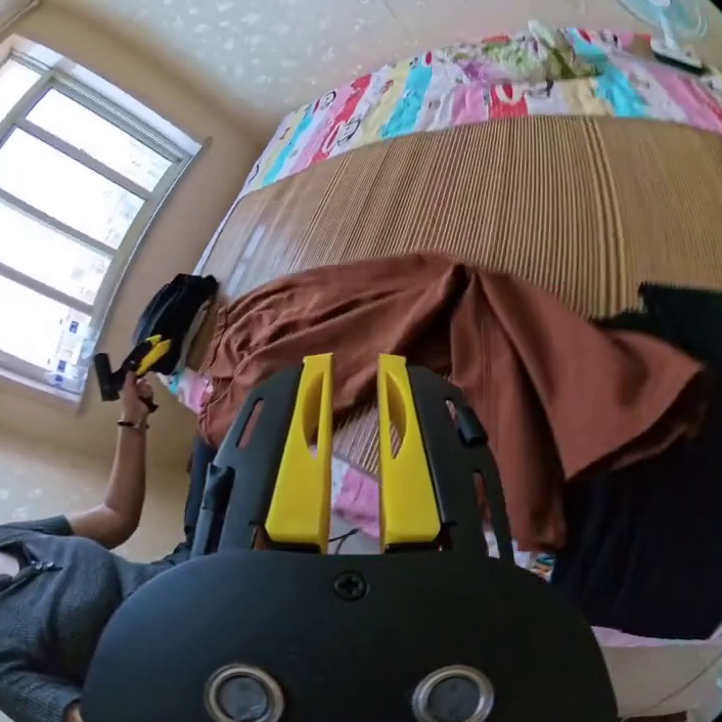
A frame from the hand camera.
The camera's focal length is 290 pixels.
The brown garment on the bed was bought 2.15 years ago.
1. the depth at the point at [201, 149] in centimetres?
I'd estimate 143.4cm.
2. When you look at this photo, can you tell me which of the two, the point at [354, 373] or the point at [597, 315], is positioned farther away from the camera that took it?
The point at [354, 373].
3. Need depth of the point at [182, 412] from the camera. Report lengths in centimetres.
About 177.2cm.
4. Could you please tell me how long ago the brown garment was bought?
The brown garment was bought 2.15 years ago.
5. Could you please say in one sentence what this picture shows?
A black and yellow gripper is held over a bed with clothes laid on it, while a person at the left holds another gripper near a window.
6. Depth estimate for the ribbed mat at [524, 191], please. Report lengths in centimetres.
It's roughly 42.7cm from the lens.
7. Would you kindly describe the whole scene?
The view is of a bedroom, with a brown garment and dark clothing spread across a bed covered by a slatted mat and colourful bedding. A person in dark clothes stands at the left holding a gripper with yellow jaws, near a stack of folded clothes and a bright window. A light-coloured fan sits at the far corner, and a black gripper with yellow jaws fills the foreground.
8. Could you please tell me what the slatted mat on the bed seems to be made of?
Bamboo or a similar material
